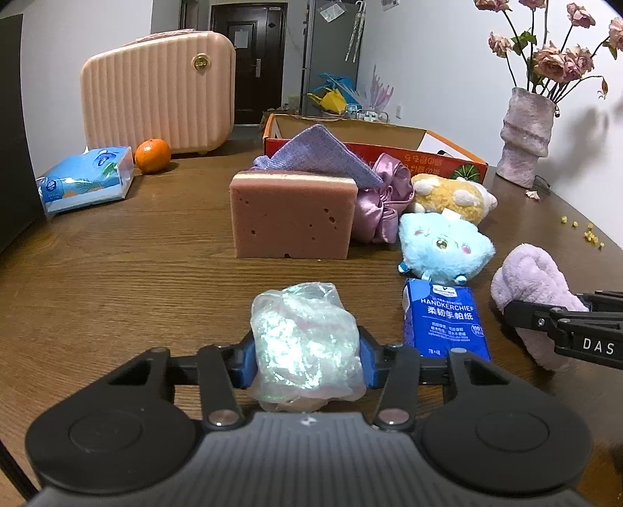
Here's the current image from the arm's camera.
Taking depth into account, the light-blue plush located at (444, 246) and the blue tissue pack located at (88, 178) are 429 mm apart.
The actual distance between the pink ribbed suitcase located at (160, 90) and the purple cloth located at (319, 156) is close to 384 mm.
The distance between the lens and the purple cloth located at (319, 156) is 228 mm.
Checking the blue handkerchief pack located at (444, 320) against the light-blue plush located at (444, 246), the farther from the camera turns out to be the light-blue plush.
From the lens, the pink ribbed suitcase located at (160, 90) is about 397 mm away.
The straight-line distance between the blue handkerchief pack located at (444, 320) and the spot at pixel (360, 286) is 80 mm.
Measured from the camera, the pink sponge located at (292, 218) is 234 mm away.
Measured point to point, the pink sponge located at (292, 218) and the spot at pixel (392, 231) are 99 mm apart.
